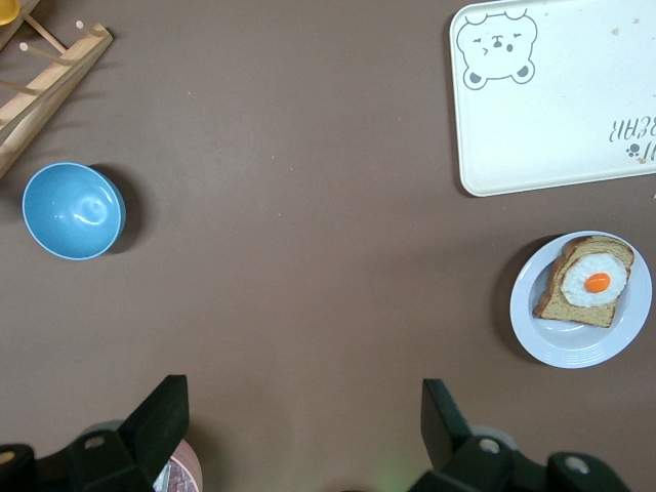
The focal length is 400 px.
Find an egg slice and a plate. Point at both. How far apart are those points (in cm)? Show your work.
Egg slice: at (592, 282), depth ≈ 58.0 cm
Plate: at (564, 343), depth ≈ 62.9 cm
Offset in the image plane ≈ 10.3 cm
Depth offset = 62.9 − 58.0 = 4.9 cm
Straight-line distance = √(offset in the image plane² + depth offset²) = √(10.3² + 4.9²) = 11.4 cm
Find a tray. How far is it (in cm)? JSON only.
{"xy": [555, 87], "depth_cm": 57.8}
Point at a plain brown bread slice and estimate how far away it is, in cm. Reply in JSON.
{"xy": [551, 306], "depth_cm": 58.9}
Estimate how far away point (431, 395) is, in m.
0.14
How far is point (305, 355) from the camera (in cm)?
64.6
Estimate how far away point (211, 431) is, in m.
0.67
